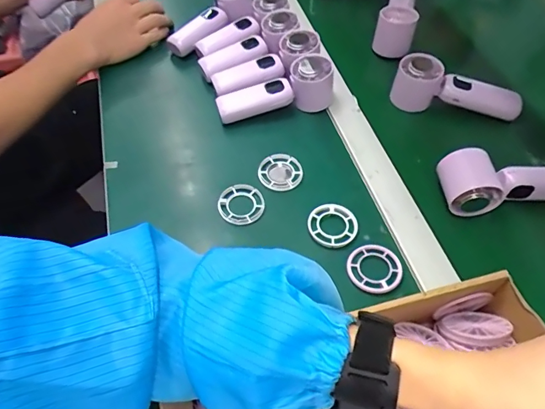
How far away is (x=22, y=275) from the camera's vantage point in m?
0.238

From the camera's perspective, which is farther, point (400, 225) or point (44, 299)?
point (400, 225)

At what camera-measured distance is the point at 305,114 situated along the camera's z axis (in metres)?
0.578

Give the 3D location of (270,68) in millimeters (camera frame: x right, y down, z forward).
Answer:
(-4, -187, 588)

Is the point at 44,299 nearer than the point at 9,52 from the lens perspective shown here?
Yes

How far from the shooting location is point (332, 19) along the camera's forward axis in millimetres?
800

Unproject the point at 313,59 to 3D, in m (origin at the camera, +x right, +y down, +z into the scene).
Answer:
(0.054, -0.192, 0.568)

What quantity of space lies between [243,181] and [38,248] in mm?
285

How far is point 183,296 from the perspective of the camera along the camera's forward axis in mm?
278

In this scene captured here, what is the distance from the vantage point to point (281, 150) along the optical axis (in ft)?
1.781

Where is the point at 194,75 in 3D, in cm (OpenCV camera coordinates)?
(-11.5, -19.1, 62.6)

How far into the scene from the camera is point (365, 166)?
52.3cm

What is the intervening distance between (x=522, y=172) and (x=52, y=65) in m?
0.606

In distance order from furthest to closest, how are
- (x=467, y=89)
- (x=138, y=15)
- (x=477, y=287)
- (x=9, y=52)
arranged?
(x=9, y=52), (x=138, y=15), (x=467, y=89), (x=477, y=287)

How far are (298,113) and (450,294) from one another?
1.040 feet

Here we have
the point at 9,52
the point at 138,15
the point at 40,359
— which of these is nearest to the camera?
the point at 40,359

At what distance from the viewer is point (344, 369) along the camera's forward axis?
0.831 ft

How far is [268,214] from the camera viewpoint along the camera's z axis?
489 mm

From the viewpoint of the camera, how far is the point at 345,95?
0.586 m

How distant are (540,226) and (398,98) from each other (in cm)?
23.2

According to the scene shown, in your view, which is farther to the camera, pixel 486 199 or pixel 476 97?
pixel 476 97

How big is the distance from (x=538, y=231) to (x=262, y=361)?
42.8 centimetres

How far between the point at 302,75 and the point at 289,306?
0.385 m
